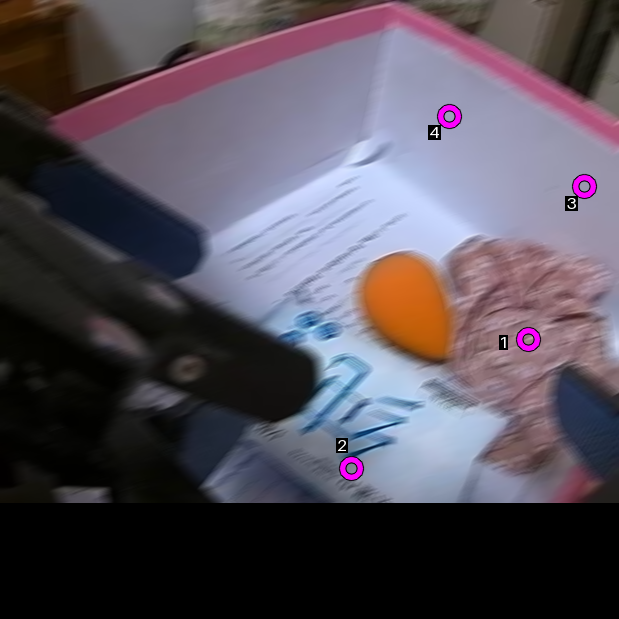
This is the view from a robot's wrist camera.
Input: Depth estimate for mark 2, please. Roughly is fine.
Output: It's 22 cm away.
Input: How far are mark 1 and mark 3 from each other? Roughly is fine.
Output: It comes to 8 cm.
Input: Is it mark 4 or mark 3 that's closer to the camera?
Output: Mark 3 is in front.
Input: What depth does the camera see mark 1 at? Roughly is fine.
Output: Approximately 24 cm.
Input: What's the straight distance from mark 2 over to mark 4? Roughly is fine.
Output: Roughly 19 cm in a straight line.
